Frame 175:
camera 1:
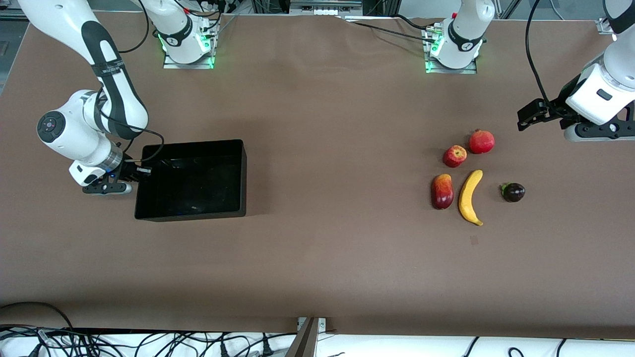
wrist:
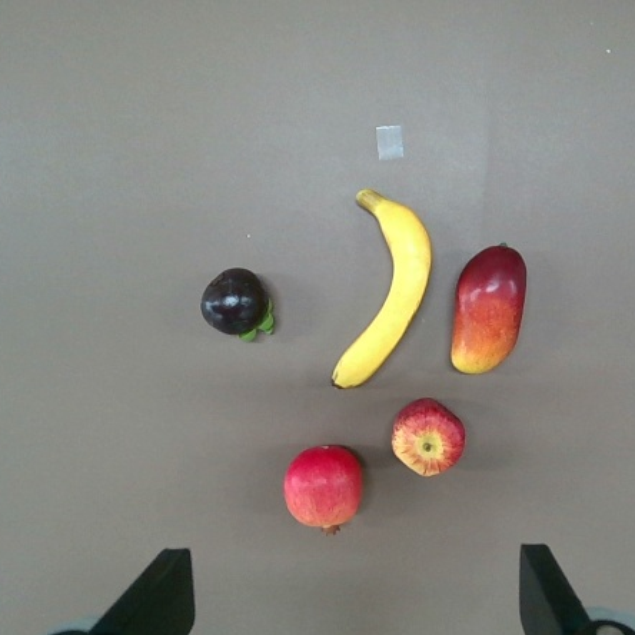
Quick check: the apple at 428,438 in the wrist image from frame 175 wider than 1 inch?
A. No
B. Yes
B
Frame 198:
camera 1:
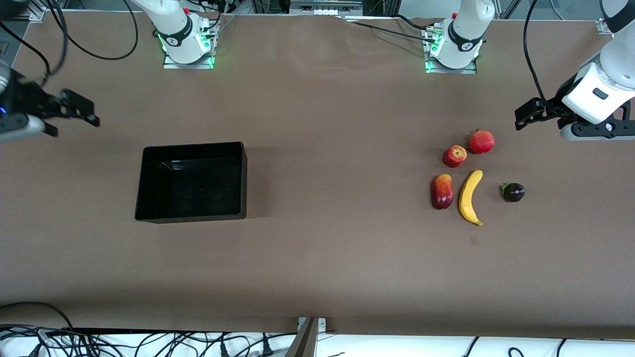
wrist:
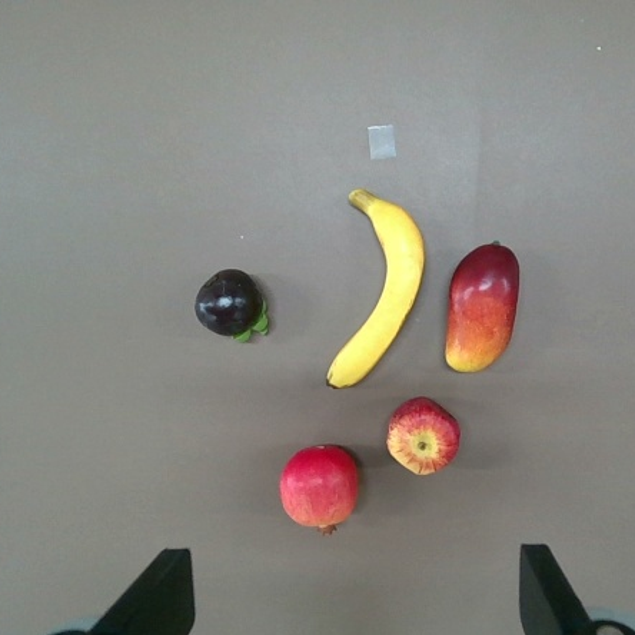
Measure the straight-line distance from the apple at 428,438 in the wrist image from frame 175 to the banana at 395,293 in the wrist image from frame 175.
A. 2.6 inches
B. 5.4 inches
B
